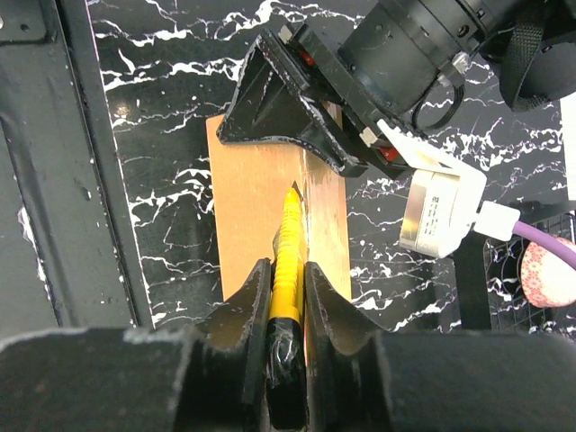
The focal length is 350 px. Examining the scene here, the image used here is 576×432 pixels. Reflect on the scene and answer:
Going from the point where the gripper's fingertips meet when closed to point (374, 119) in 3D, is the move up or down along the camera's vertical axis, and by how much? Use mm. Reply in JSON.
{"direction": "up", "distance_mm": 71}

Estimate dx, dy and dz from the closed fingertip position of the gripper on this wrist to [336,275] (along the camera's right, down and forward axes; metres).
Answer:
(0.034, 0.021, 0.105)

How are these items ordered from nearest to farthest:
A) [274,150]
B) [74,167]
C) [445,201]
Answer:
[445,201] → [274,150] → [74,167]

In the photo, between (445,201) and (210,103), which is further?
(210,103)

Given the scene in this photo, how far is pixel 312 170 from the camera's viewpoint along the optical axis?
22.6 centimetres

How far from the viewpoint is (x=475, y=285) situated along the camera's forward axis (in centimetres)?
45.4

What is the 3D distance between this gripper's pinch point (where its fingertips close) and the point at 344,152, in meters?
0.067

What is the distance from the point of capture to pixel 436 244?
6.63 inches

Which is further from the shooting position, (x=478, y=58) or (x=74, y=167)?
(x=478, y=58)

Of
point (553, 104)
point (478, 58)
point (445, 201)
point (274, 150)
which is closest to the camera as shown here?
point (445, 201)

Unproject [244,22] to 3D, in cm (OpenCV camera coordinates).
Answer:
(-5.1, -21.4, 37.8)

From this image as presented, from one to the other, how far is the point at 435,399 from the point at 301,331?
70mm

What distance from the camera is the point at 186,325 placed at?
36.2cm

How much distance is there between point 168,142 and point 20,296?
189mm

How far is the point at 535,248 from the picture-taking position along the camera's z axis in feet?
1.733

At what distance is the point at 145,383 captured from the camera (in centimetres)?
3.1

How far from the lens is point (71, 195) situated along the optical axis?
0.318 meters

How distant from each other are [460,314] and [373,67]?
42.1 centimetres

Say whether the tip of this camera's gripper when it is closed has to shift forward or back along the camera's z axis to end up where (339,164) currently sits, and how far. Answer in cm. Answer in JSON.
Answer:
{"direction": "forward", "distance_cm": 3.1}

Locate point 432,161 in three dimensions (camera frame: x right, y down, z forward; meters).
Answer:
(0.066, -0.027, 0.165)

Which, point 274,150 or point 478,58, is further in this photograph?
point 478,58

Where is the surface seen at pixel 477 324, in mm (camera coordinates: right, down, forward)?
(247, 139, 464)

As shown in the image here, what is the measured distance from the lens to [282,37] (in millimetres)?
200

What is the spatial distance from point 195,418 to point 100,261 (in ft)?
1.095

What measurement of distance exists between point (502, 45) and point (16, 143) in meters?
0.369

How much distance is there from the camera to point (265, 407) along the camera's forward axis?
0.091m

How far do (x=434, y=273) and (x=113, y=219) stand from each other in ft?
1.353
